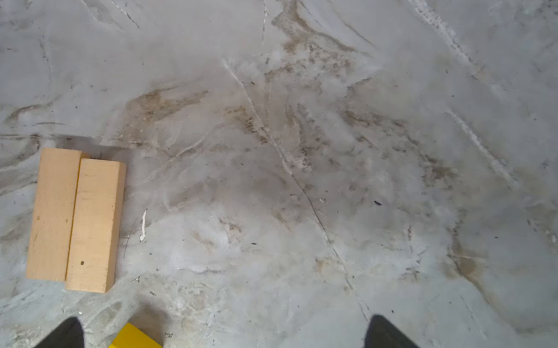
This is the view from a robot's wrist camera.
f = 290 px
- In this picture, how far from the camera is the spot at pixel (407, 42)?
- ~0.224 m.
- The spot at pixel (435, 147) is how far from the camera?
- ~0.223 m.
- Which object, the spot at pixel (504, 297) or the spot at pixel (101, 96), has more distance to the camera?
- The spot at pixel (504, 297).
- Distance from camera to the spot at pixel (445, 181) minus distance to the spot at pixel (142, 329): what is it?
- ~0.048 m.
